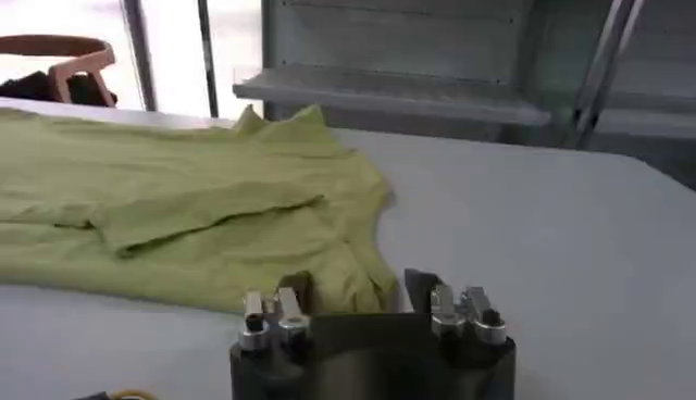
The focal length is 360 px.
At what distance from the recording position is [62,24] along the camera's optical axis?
167.7 cm

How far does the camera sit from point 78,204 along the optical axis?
0.956ft

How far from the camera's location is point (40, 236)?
256 millimetres

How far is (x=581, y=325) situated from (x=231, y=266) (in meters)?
0.222

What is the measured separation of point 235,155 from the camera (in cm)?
41.1

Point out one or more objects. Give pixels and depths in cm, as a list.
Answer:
- shirt (184, 205): 29.5 cm

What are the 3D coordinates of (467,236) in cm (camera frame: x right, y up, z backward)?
(9.3, -2.4, -29.2)

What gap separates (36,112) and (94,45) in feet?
4.601

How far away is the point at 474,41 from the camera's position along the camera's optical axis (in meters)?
1.250

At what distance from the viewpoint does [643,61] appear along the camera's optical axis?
1191mm

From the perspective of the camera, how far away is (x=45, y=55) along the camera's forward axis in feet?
5.349

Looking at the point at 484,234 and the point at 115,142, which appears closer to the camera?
the point at 484,234

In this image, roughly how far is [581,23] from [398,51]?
59.2 cm

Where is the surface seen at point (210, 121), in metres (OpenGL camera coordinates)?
(-0.209, 0.126, -0.528)

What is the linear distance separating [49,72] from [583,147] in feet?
5.590

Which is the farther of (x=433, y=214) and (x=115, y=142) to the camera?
(x=115, y=142)

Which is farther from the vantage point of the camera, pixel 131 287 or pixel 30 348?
pixel 131 287

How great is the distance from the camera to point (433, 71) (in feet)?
4.321
